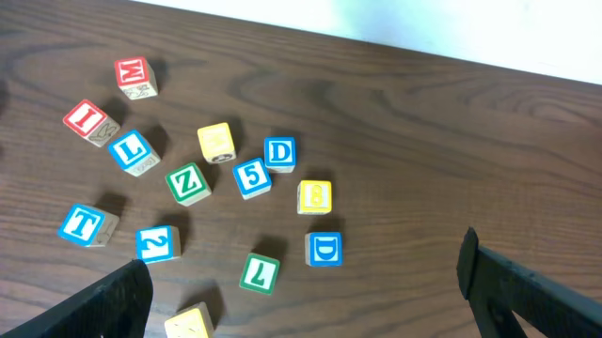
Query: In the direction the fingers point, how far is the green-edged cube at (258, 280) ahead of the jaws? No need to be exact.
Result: The green-edged cube at (258, 280): 14 cm.
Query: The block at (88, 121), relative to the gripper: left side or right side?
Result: Left, I think.
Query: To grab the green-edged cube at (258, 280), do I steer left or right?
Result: Left!
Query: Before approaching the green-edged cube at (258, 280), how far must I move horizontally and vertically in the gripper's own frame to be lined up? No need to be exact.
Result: You'd move 4 cm left and 13 cm down.
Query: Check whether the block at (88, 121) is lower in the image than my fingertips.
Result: No.
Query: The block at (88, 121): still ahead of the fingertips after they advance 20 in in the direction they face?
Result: No.
